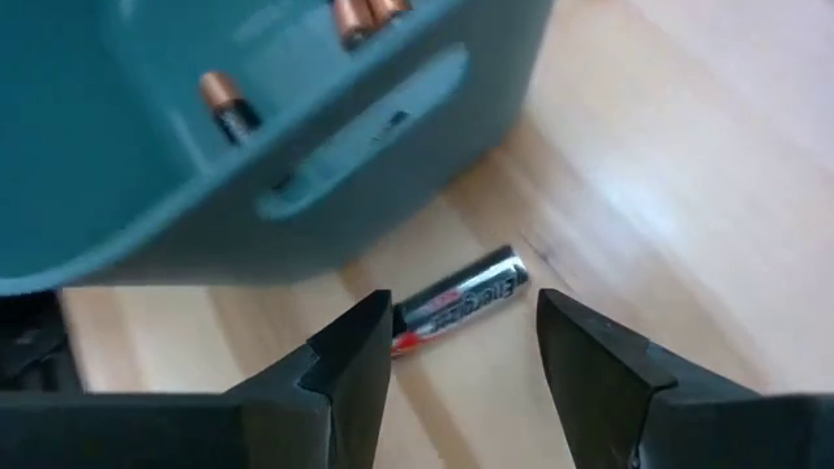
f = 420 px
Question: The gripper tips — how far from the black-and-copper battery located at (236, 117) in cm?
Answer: 11.2

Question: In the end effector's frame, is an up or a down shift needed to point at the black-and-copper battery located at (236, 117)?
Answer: up

